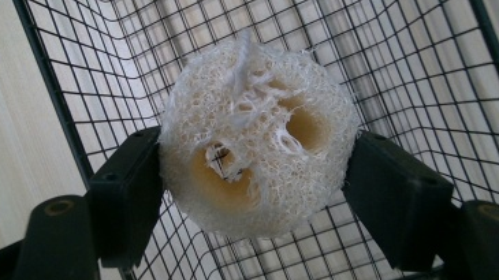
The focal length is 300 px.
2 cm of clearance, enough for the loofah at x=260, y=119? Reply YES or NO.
NO.
